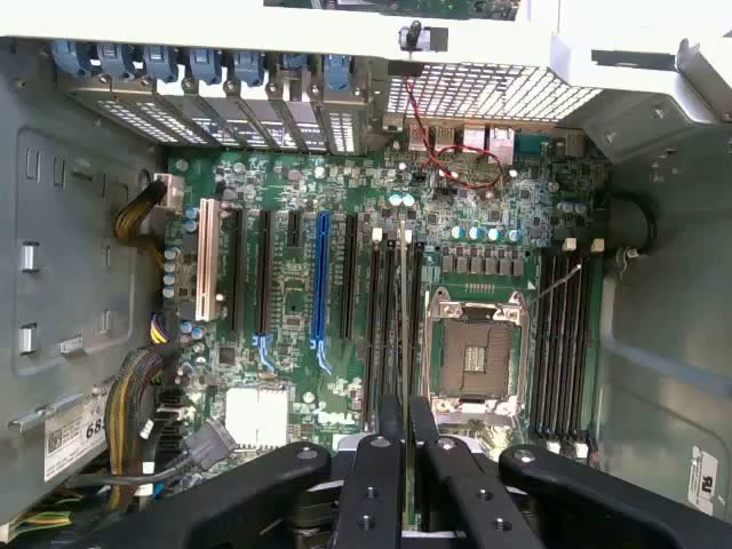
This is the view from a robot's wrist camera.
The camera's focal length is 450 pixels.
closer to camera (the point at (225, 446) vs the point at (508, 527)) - The point at (508, 527).
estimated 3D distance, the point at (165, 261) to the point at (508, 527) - 30 cm.
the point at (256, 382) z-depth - 33 cm.
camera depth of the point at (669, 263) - 27 cm.
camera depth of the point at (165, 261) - 32 cm.
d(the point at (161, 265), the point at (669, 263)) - 33 cm.
